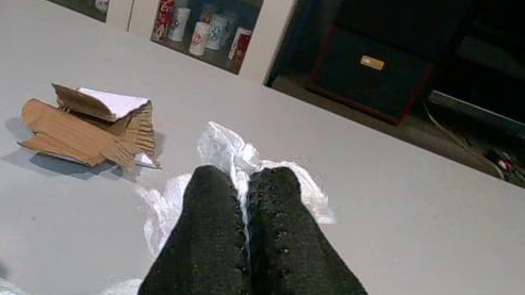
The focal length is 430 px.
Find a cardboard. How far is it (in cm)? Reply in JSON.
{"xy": [96, 128], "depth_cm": 32.6}
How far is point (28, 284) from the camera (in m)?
0.211
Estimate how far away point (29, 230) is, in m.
0.245
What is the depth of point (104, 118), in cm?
34.3
